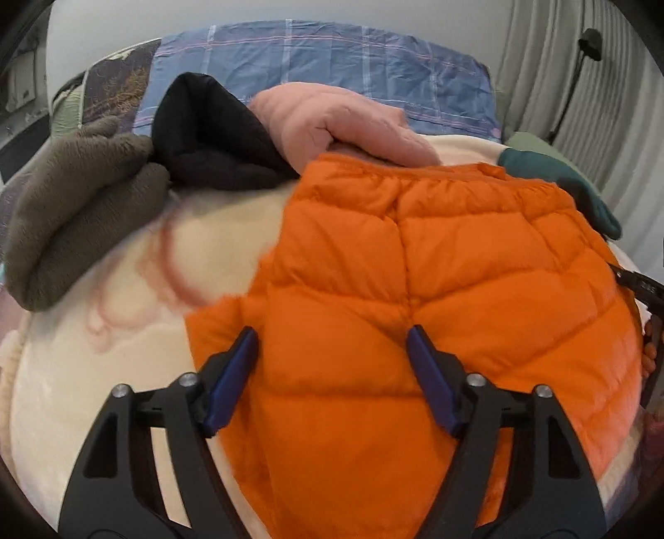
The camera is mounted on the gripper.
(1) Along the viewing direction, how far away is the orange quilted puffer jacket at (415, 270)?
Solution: 12.3 cm
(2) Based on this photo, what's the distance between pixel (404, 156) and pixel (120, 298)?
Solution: 32.4 cm
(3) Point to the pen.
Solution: can't see any pen
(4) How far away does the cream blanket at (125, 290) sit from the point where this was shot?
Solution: 15.7 cm
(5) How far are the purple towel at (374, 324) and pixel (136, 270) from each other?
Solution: no purple towel visible
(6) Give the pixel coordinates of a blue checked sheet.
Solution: (332, 62)
